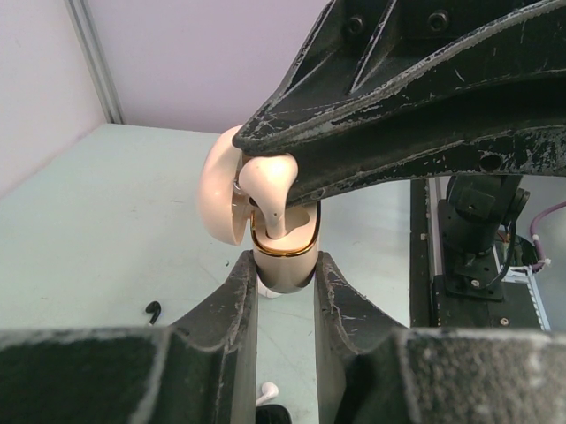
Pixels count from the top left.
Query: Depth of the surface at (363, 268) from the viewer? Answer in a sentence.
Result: The surface at (363, 268) is at a depth of 52.6 cm.
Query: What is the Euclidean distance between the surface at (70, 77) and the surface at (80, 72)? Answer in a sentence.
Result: The Euclidean distance from the surface at (70, 77) to the surface at (80, 72) measures 3.0 cm.
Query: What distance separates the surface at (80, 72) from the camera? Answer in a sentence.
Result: In this image, the depth of the surface at (80, 72) is roughly 83.4 cm.
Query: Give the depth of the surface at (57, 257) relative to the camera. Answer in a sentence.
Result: The z-distance from the camera to the surface at (57, 257) is 56.4 cm.
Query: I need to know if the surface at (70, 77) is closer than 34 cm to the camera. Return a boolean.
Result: False
